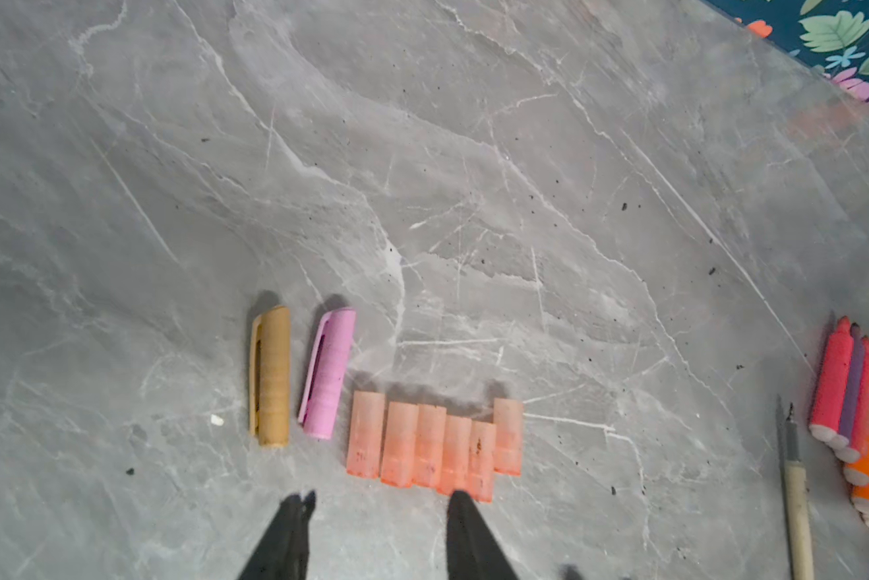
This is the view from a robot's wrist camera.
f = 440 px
Of the tan pen at column 794, row 471 and the pink cap at column 333, row 342, the one closer to the gripper's fingertips is the pink cap.
